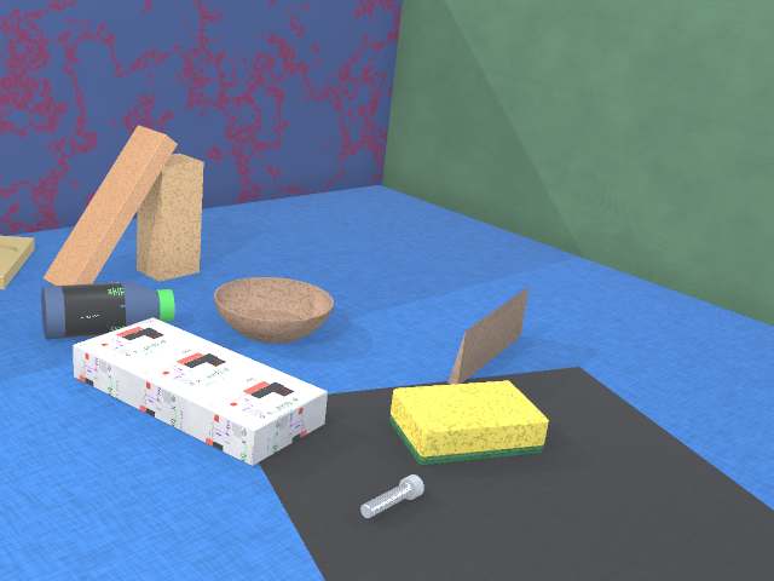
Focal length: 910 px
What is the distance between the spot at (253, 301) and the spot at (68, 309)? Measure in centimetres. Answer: approximately 18.9 centimetres
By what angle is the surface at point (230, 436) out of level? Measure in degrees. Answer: approximately 90 degrees
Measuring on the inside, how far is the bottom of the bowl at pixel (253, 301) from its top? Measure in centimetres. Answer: approximately 2.8 centimetres
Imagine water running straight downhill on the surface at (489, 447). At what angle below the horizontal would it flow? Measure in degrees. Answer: approximately 87 degrees
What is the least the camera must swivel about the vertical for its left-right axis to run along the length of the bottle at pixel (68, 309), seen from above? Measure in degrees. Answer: approximately 25 degrees
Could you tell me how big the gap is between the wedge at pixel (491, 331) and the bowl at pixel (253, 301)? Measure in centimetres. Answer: approximately 13.2 centimetres
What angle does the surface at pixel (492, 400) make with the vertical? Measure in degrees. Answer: approximately 90 degrees
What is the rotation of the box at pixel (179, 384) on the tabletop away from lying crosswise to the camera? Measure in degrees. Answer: approximately 34 degrees
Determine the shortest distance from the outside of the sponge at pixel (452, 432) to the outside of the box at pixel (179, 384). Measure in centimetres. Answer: approximately 5.3 centimetres
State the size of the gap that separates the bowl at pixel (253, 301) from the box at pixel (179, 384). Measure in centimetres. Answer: approximately 5.6 centimetres
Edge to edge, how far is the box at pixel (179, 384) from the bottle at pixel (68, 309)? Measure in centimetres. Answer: approximately 1.8 centimetres
